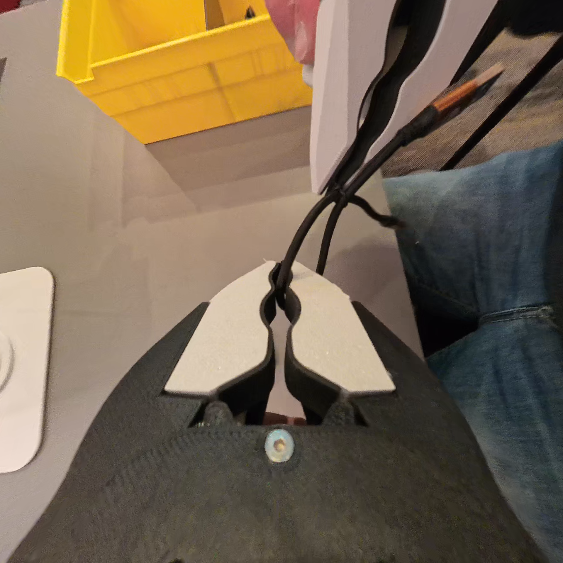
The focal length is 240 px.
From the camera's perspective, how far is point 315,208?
0.11 m

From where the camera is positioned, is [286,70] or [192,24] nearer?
[286,70]

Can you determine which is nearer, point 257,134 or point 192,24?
point 257,134

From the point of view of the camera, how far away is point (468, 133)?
100.1cm

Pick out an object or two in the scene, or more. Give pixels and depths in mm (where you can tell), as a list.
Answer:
- cable (300, 237)
- grey table (91, 213): 313 mm
- bin (182, 82): 250 mm
- grey counter (152, 243): 291 mm

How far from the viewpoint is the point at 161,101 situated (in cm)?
26.7

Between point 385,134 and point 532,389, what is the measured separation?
0.30 m

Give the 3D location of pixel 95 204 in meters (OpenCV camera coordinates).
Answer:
(-0.248, -0.103, 0.315)

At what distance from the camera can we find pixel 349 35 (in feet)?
0.26

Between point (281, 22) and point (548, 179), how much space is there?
1.129 feet

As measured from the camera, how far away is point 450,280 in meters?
0.31

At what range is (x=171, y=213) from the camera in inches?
11.66

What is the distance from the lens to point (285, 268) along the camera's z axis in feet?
0.36

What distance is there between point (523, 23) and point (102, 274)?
1.525 ft

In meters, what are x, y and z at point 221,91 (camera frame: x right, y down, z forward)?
(-0.068, -0.214, 0.266)

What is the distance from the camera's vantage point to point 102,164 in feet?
1.08

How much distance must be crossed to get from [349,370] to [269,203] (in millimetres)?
245

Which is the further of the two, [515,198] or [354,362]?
[515,198]
